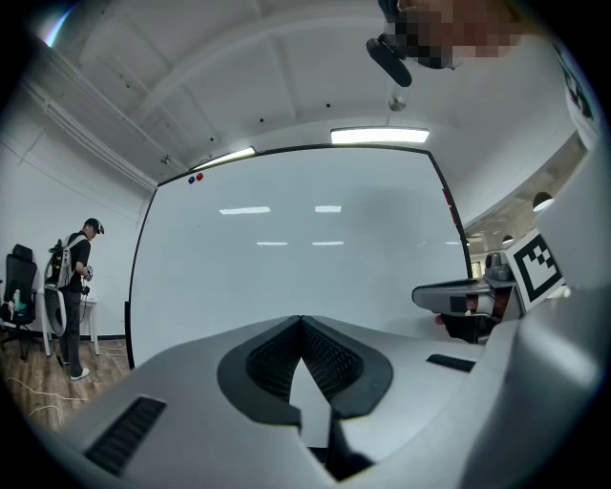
Depth to the spot at pixel x=377, y=200, please. Answer in a sentence.
=> The depth is 0.334 m.
Is distance camera to the whiteboard located at x=306, y=257 smaller than 0.45 m? (yes/no)
=> Yes
Distance of the spot at pixel x=382, y=309 from the lens? Answer in a sentence.
=> The spot at pixel x=382, y=309 sits about 0.269 m away.
